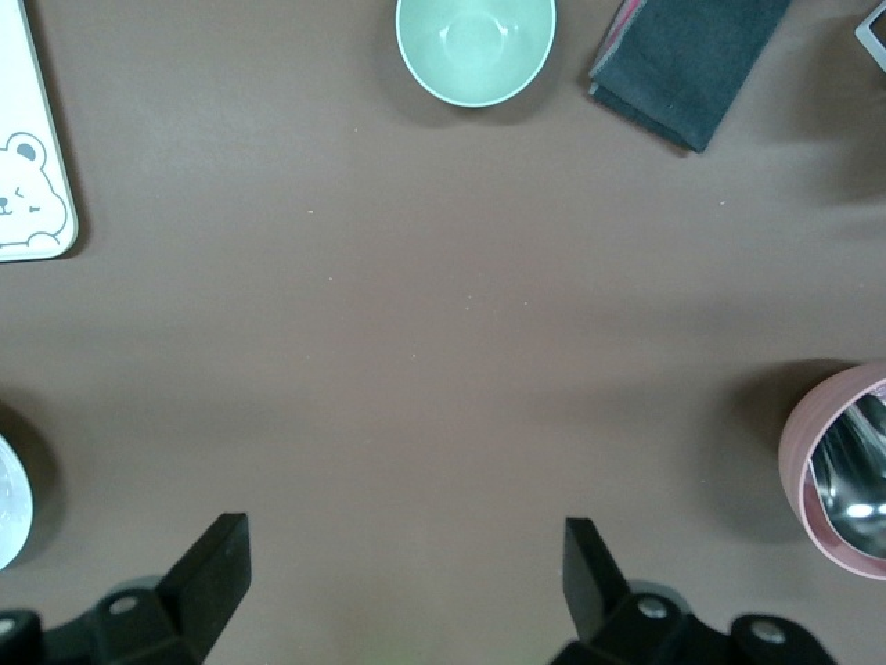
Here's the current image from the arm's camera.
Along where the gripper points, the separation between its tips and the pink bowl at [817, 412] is 10.8 inches.
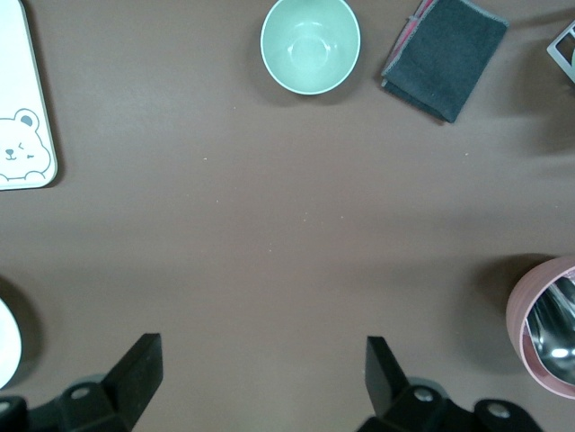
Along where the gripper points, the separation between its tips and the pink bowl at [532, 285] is 11.0 inches.
